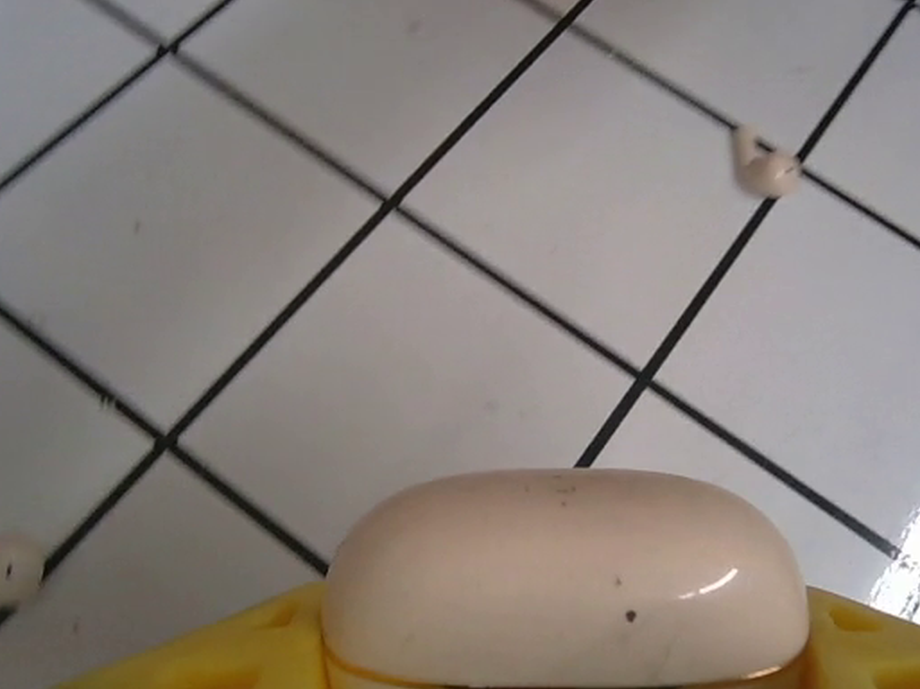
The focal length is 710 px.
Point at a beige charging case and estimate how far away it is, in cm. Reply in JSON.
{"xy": [585, 634], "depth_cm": 6.7}
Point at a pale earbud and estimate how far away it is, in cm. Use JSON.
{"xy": [772, 173], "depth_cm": 24.1}
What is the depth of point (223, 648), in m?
0.07
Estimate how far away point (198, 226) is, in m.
0.22
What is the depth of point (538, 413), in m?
0.21
